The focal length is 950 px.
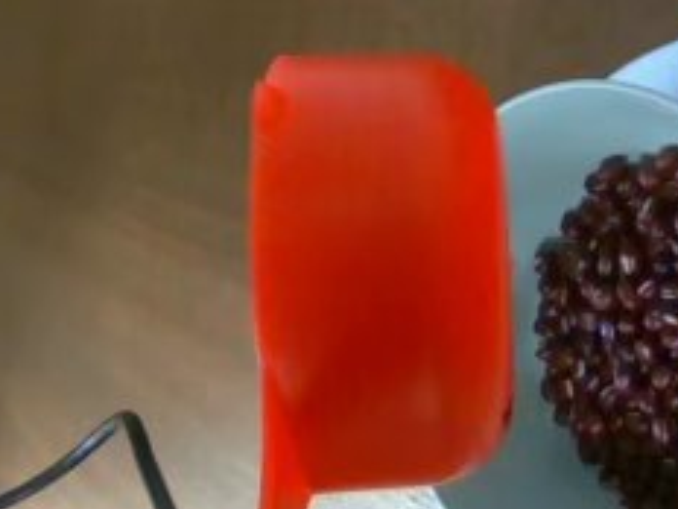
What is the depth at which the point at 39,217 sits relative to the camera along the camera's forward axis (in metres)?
0.77

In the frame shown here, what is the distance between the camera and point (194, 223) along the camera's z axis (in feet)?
1.79

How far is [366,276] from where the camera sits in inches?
3.27

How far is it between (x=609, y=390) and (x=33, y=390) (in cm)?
65.1

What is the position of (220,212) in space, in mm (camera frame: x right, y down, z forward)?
(-66, -23, 521)

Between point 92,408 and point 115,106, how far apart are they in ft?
0.73

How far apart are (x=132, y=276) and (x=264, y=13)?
0.22 metres

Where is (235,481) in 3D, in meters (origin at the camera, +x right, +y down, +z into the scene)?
(-0.057, 0.124, 0.514)

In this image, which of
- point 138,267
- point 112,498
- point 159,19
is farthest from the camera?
point 112,498

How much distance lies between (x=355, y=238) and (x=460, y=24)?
0.968ft

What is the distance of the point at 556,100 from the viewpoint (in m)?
0.22

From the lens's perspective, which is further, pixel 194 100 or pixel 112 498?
pixel 112 498

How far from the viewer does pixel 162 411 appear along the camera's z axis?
23.27 inches

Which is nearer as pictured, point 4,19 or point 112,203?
point 112,203

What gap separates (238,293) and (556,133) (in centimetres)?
29.8

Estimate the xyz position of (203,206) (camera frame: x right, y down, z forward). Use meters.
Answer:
(-0.078, -0.027, 0.538)

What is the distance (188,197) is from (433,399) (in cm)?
47.9

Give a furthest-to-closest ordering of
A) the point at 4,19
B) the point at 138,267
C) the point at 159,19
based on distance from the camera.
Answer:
the point at 4,19 > the point at 138,267 > the point at 159,19

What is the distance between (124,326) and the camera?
0.64 metres

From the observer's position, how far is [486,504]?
24.9 cm

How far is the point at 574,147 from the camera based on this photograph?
242 millimetres

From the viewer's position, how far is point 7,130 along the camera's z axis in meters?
0.84

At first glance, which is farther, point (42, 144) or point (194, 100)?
point (42, 144)
